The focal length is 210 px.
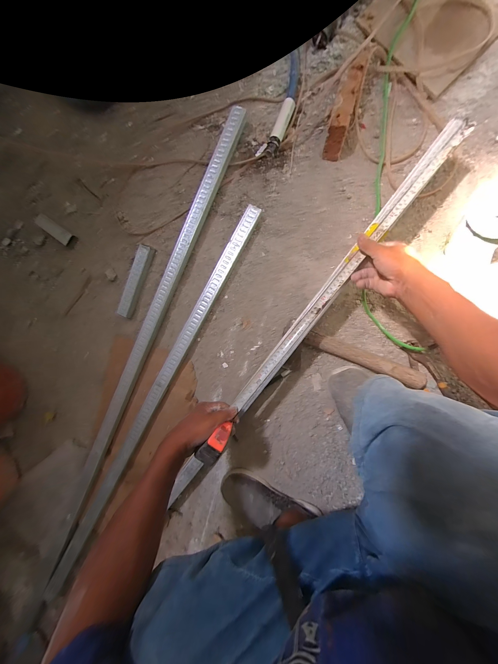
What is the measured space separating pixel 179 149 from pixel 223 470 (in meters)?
0.805

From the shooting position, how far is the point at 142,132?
52.1cm

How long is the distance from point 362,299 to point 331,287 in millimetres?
111

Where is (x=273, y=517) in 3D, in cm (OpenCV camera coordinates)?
(5.3, 40.1, 45.4)

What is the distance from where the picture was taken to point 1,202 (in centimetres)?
49.9

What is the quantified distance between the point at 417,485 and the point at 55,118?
0.986m

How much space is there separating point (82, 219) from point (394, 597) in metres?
0.849

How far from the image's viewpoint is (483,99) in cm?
42.3

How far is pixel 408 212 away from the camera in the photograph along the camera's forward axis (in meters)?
0.458

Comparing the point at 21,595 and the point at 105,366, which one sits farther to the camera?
the point at 21,595

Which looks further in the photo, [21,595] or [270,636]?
[21,595]

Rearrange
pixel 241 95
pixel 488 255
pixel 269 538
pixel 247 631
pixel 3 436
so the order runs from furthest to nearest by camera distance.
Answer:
pixel 3 436, pixel 241 95, pixel 488 255, pixel 269 538, pixel 247 631

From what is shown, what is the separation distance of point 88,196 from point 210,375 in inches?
22.05

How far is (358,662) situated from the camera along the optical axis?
149mm

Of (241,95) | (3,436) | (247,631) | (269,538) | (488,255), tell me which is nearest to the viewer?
(247,631)

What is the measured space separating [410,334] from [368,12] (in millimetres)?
667

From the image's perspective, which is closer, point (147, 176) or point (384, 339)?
point (384, 339)

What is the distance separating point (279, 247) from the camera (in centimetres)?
49.9

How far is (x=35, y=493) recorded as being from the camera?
693 mm

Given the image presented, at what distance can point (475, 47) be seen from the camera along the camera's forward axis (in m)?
0.408

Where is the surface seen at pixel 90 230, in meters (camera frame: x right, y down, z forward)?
(-0.413, -0.262, 0.544)

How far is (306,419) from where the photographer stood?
0.505m

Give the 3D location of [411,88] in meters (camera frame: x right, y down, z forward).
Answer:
(0.338, -0.508, 0.437)
